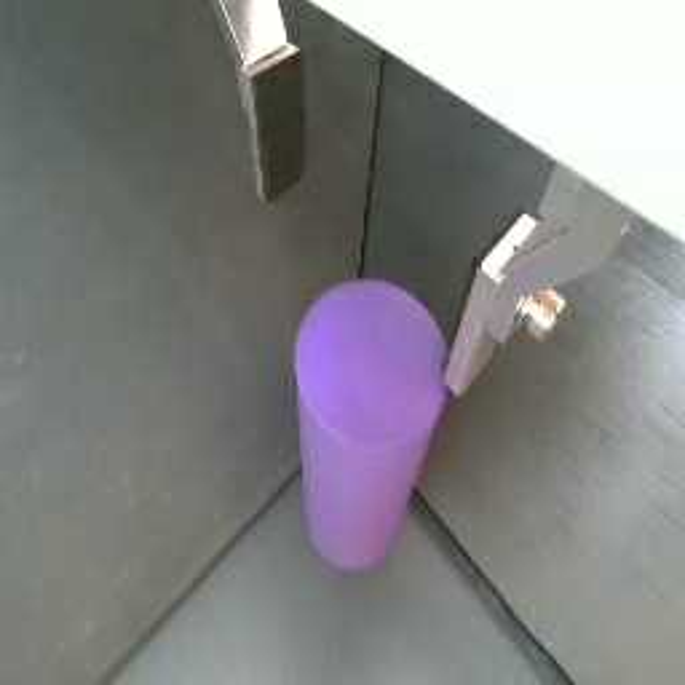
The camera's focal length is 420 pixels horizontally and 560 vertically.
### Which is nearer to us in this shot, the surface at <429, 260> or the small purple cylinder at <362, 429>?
The small purple cylinder at <362, 429>.

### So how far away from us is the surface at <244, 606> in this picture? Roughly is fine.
19 cm.

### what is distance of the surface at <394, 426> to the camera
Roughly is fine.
12 cm.

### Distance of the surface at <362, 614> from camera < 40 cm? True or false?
True.

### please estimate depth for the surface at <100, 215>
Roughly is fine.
16 cm.

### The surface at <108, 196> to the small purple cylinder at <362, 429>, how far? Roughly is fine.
12 cm.

